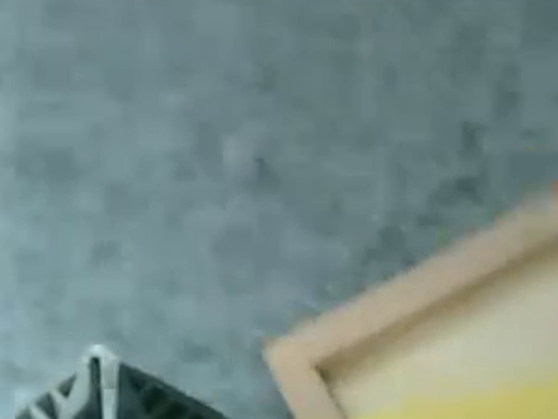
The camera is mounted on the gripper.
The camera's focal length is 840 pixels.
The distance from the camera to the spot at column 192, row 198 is 24.1 cm.
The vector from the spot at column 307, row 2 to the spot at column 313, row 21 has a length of 0.8 cm.
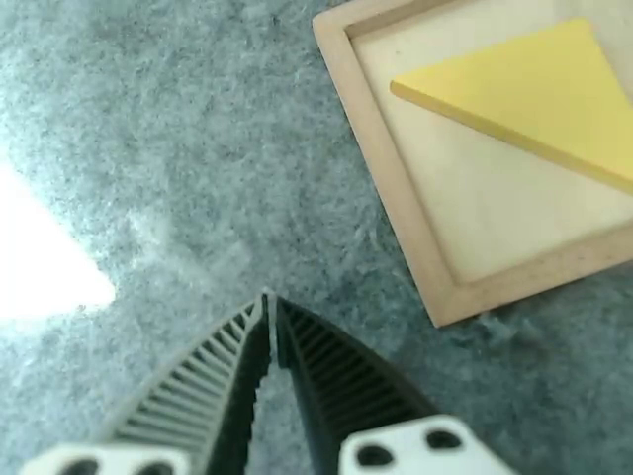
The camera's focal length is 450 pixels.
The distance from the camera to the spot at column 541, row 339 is 13.8 cm.
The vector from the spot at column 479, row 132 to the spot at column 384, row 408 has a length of 10.9 cm.
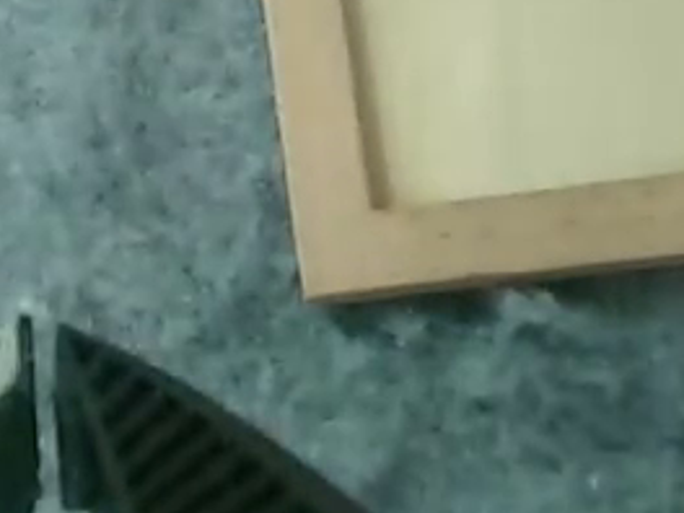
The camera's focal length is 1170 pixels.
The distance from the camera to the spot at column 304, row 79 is 14.6 cm.
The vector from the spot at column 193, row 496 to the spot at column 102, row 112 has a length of 7.2 cm.
